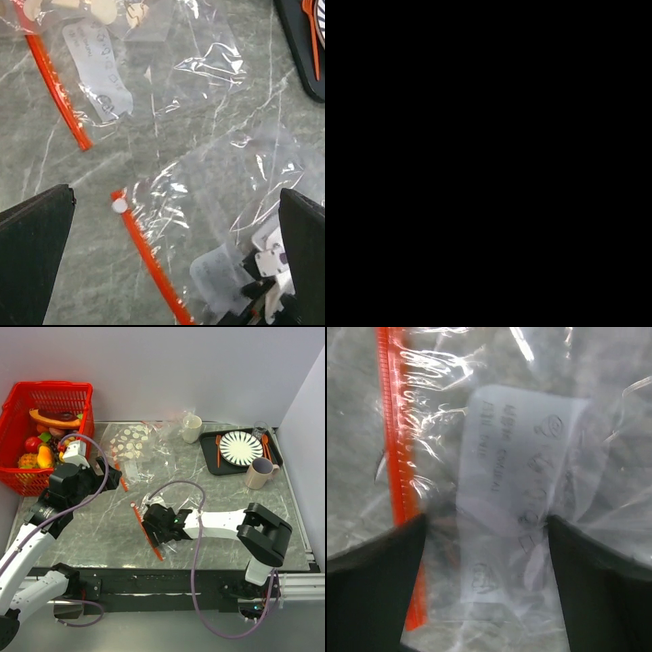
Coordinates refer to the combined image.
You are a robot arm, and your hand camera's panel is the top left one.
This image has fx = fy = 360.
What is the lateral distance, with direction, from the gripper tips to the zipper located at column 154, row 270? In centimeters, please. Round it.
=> Left: 3 cm
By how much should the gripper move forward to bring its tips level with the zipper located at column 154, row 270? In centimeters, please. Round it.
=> About 7 cm
